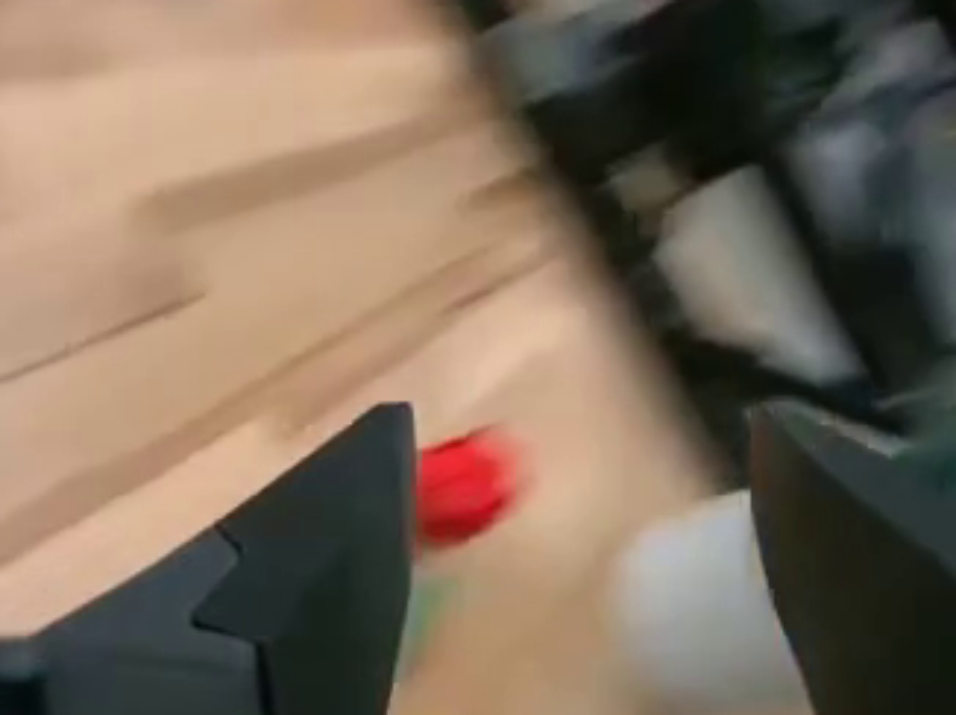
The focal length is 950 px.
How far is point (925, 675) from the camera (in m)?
0.070
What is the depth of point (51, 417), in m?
0.300
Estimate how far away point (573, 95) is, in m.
0.595
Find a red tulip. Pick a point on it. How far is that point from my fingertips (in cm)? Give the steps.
Where the fingertips would meet: pixel (589, 446), depth: about 11.0 cm
Red tulip: pixel (467, 487), depth: about 37.3 cm
Ahead = object depth - fingertip depth = 37.3 - 11.0 = 26.3 cm
Right of the fingertips: about -2.3 cm
Down from the fingertips: about 6.2 cm
Straight-line distance = sqrt(ahead^2 + right^2 + down^2) = sqrt(26.3^2 + (-2.3)^2 + 6.2^2) = 27.1 cm
